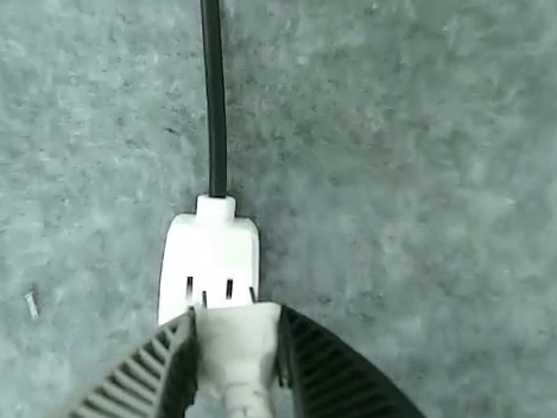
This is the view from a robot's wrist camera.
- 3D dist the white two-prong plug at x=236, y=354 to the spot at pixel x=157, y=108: 85 mm
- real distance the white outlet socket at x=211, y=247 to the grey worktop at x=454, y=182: 84 mm
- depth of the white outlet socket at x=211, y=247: 160 mm
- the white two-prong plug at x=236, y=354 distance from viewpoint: 121 mm
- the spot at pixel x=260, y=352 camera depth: 121 mm
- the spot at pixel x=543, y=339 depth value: 198 mm
